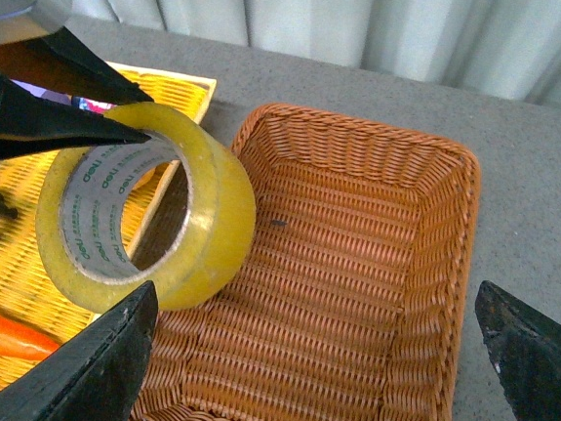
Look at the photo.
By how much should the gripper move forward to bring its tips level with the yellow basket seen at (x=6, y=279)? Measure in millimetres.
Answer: Roughly 231 millimetres ahead of the tips.
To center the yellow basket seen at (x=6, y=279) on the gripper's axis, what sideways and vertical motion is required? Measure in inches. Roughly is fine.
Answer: You'd move 11 inches to the left and 8 inches down.
